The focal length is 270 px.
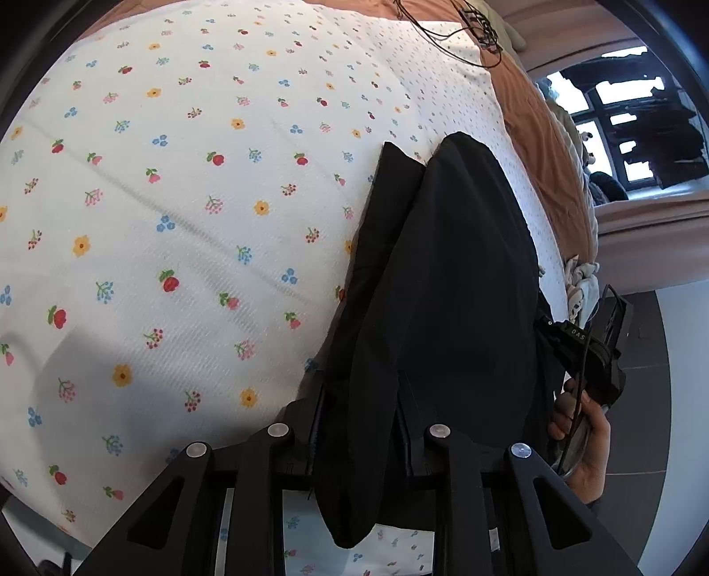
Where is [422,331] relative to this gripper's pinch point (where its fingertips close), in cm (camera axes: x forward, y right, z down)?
(1.2, 3.6, -2.2)

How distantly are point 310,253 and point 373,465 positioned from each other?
92mm

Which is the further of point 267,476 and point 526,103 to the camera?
point 526,103

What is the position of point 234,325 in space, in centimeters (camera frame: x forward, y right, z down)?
(9.3, -4.5, 0.7)

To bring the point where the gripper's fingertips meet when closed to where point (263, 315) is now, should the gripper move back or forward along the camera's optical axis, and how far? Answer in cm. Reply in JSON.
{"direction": "back", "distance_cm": 2.9}

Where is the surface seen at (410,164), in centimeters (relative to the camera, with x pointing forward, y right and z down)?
(17.6, 4.1, -10.5)

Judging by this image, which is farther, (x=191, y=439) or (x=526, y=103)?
(x=526, y=103)

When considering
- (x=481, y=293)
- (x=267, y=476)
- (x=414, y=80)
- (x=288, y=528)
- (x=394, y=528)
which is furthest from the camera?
(x=414, y=80)

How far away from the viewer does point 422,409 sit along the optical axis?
0.089 metres

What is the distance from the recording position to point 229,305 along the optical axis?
0.306 feet

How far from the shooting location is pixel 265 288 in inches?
4.08

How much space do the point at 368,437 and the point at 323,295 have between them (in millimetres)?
64

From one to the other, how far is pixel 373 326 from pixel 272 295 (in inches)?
1.70

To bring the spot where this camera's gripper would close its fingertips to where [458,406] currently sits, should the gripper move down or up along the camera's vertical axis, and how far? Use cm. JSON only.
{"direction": "down", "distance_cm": 2.9}

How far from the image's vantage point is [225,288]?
0.304 ft

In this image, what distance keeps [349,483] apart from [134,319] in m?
0.096

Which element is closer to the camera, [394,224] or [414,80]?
[394,224]

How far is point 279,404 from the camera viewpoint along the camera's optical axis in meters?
0.102

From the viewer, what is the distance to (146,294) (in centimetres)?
7.2

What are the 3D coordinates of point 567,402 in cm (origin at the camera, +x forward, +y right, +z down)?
(23.6, 25.3, 11.3)

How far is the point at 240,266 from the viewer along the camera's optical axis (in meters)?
0.097

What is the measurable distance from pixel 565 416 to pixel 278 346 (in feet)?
1.072

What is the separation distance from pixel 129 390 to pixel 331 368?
8.1cm

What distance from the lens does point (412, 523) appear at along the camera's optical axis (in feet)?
0.422

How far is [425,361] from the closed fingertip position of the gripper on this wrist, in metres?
0.041

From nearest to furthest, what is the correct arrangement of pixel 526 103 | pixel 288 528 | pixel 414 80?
1. pixel 288 528
2. pixel 414 80
3. pixel 526 103

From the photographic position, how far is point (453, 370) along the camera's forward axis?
0.157 meters
